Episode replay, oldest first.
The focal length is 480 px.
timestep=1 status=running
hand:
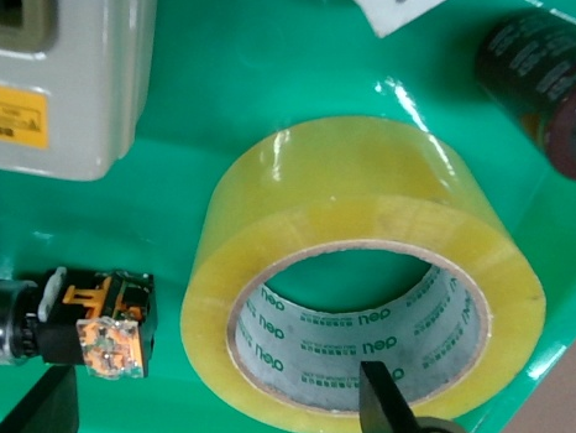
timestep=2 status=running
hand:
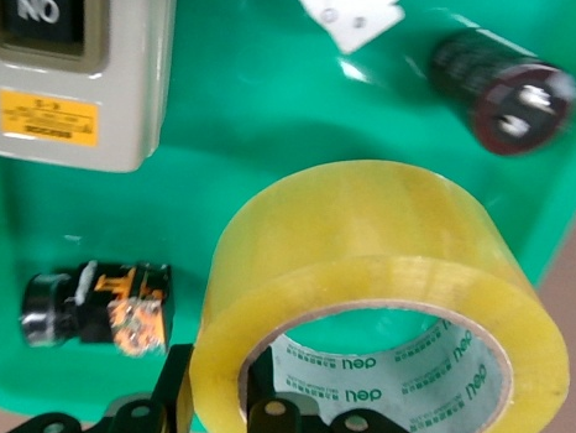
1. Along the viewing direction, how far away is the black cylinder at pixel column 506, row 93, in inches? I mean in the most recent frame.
5.7
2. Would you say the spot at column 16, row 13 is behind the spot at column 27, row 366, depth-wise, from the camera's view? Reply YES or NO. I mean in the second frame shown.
NO
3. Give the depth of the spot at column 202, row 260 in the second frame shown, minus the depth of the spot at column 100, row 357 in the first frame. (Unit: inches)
1.8
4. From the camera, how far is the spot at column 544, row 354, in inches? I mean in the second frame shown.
5.1
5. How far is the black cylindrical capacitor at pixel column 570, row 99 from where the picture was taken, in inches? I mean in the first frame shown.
4.3
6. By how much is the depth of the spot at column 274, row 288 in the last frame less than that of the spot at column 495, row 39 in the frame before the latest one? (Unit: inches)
1.0
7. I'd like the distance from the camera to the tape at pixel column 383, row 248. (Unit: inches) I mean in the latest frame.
4.4
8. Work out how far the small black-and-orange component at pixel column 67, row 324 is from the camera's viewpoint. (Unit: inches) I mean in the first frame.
7.1
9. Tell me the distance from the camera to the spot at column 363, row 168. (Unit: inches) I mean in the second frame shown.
5.5
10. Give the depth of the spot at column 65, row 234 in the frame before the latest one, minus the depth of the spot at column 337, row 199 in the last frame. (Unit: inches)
2.4
